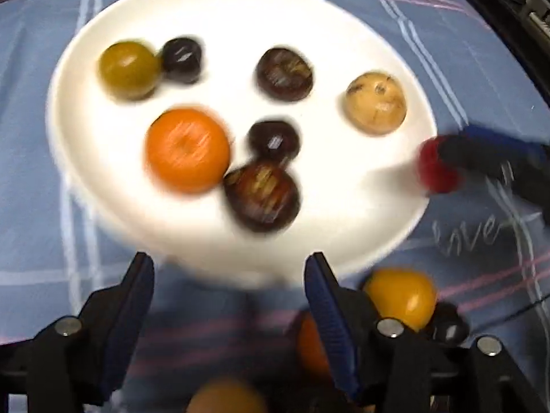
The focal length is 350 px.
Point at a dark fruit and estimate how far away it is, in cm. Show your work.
Location: (283, 74)
Edges: (263, 54), (305, 96)
Apparent size = √((305 - 263)² + (96 - 54)²) = 59 px
Actual size ≈ 4.1 cm
Depth = focal length · actual size / apparent size = 350 · 4.1 / 59 = 24.3 cm
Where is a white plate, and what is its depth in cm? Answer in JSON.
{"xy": [363, 199], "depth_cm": 21.0}
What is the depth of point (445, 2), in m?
0.36
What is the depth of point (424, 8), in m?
0.34
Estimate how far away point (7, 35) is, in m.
0.25
